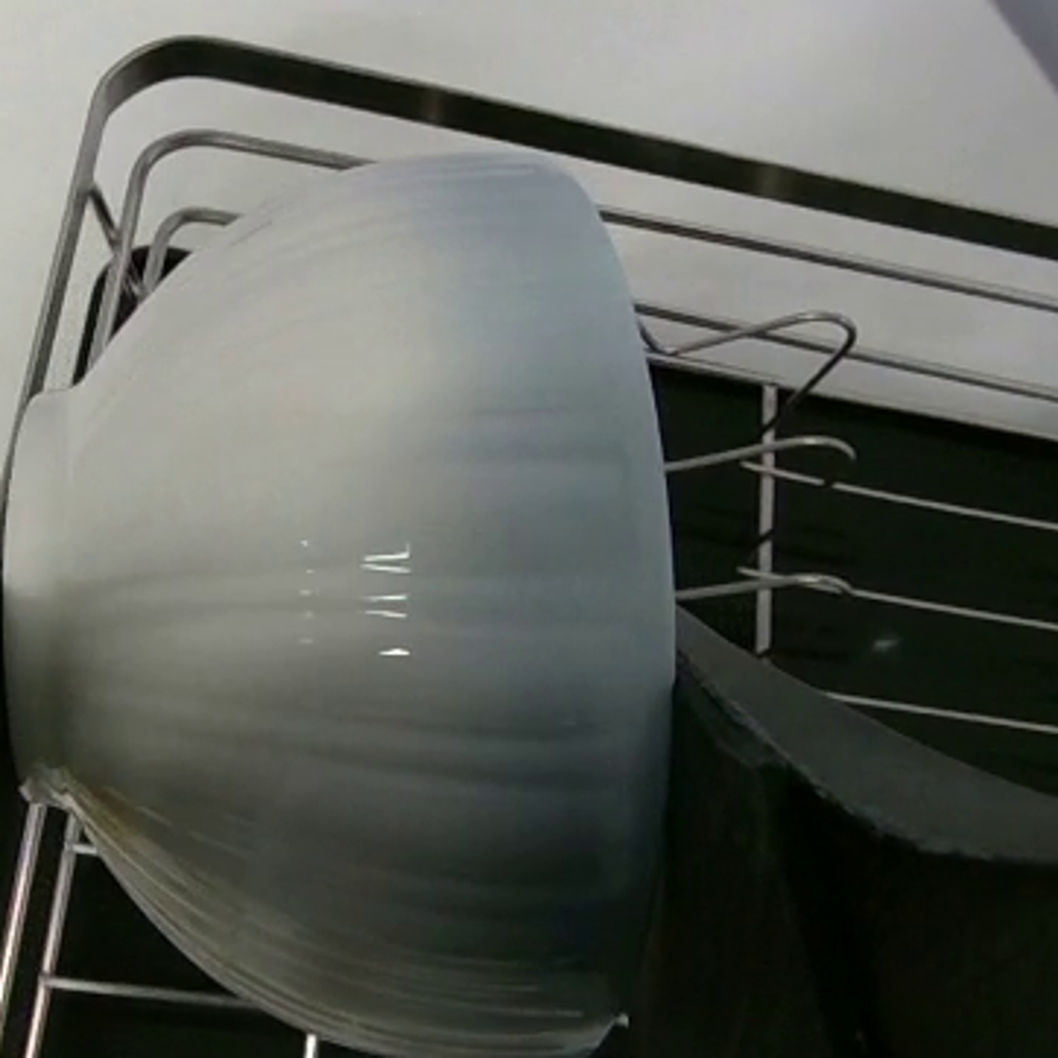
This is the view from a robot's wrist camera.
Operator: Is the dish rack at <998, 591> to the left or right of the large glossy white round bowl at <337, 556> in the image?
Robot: right
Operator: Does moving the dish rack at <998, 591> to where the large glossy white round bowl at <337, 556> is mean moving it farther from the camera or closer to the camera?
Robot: closer
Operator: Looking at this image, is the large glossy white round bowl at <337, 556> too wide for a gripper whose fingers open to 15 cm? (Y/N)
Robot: N
